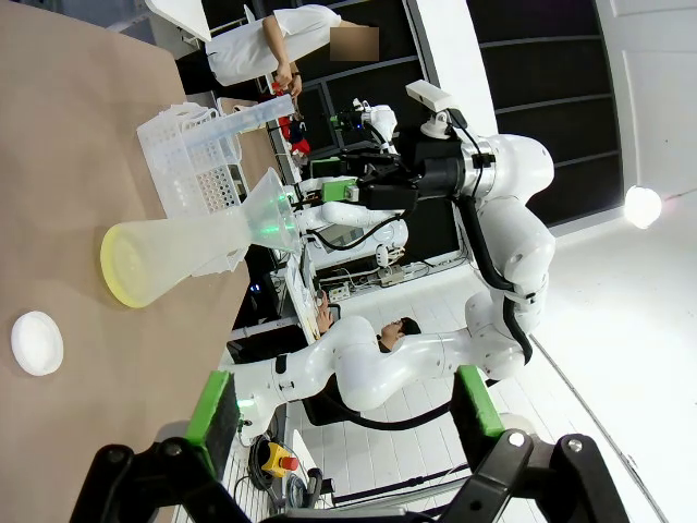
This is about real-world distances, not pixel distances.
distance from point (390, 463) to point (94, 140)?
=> In the real scene, point (390, 463) and point (94, 140) are separated by 2.98 m, point to point.
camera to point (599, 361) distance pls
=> The camera's distance to point (599, 361) comes out to 2.95 m.
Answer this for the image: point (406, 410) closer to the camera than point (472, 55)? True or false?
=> true
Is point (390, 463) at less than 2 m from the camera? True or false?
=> false
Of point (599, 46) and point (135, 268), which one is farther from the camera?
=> Of point (135, 268) and point (599, 46), the one with the larger depth is point (599, 46).
